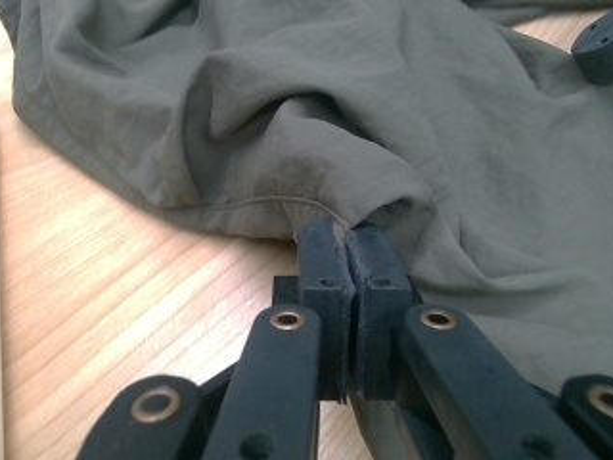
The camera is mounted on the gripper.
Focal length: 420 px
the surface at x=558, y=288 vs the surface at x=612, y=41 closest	the surface at x=558, y=288
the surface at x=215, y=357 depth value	15.1 cm
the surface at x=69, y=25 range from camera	19.3 cm
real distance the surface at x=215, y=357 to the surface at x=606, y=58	20.9 cm
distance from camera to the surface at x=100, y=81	18.6 cm
